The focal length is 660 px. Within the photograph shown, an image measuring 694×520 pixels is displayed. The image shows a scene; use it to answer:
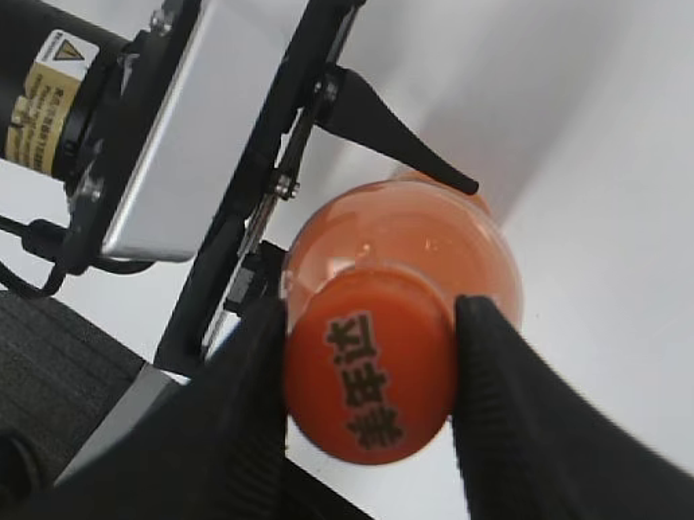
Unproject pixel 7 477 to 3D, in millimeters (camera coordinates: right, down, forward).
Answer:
(-609, 389, 1263)

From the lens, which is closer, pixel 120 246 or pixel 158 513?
pixel 158 513

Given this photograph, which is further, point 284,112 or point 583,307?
point 583,307

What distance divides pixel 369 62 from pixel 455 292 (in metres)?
0.224

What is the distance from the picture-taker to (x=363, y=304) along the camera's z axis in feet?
0.344

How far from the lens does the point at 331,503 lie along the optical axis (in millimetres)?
479

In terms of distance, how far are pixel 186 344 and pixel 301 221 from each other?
11.6cm

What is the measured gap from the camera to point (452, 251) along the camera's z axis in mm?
147

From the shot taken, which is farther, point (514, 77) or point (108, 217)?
point (514, 77)

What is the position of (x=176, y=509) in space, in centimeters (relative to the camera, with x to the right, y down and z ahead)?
(-1.6, 2.3, 6.5)

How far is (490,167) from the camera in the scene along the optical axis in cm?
32.8

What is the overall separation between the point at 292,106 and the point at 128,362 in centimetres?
108.2

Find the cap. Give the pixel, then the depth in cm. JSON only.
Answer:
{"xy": [370, 383], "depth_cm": 10.5}

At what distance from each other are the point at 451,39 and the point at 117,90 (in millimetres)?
176

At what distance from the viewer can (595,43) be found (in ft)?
1.010

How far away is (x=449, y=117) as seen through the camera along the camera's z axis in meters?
0.328

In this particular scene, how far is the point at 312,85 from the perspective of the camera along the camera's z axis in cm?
23.6

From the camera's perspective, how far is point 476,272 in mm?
148
